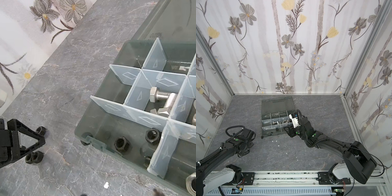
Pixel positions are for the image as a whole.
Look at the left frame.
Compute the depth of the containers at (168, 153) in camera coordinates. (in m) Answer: 0.214 metres.
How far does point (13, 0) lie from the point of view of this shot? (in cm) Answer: 57.2 centimetres.
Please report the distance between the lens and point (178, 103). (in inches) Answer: 8.1 inches.
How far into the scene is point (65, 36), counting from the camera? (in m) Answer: 0.685 metres.
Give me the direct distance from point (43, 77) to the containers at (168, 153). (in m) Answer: 0.462 metres.
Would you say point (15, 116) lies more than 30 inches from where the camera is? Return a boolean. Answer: False
